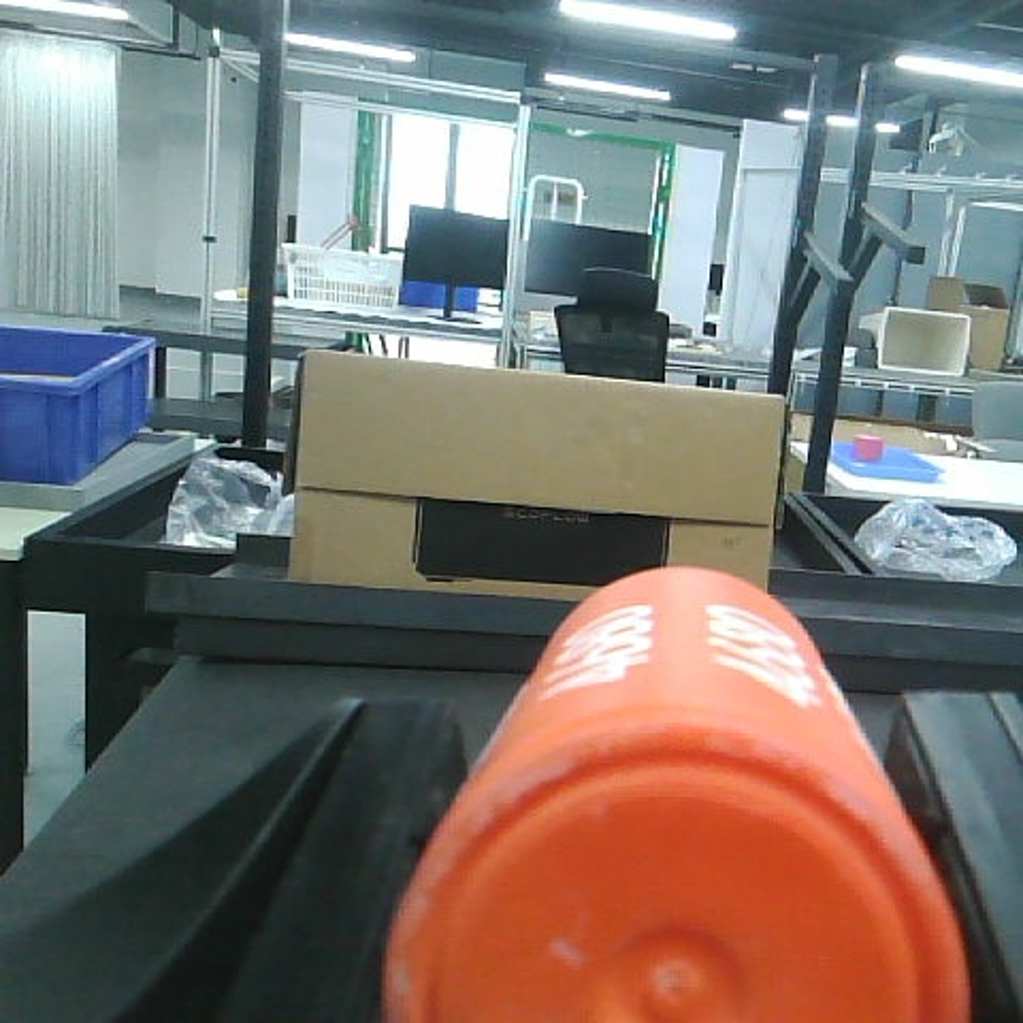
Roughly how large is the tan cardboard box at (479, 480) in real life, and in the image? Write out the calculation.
Physical size ≈ 44.1 cm
Opposite edges: (298, 464), (775, 508)
Apparent size = sqrt((775 - 298)^2 + (508 - 464)^2) = 479 px
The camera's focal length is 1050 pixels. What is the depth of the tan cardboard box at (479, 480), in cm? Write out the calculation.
Depth = focal length * physical size / apparent size = 1050 * 44.1 / 479 = 96.7 cm
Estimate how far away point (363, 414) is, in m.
0.95
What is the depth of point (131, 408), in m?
1.62
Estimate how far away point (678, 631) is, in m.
0.11
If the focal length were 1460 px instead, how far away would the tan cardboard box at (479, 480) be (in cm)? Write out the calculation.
Depth = focal length * physical size / apparent size = 1460 * 44.1 / 479 = 134.4 cm
